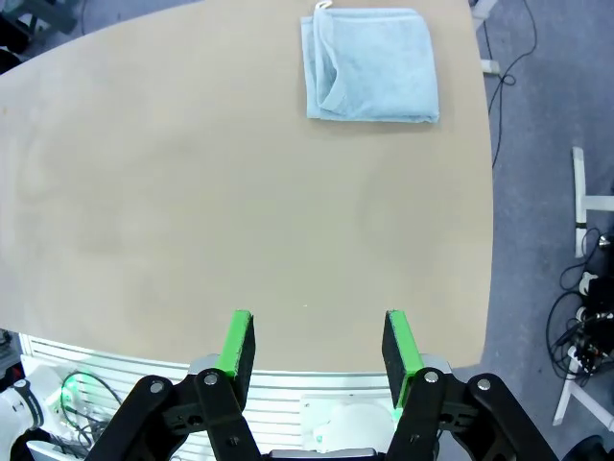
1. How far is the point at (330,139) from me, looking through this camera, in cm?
46.7cm
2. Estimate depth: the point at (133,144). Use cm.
49.3cm
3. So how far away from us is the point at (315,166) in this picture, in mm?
472mm
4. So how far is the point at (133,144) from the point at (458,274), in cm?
53.3cm
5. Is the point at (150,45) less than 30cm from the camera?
no
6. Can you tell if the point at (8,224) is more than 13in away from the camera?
yes
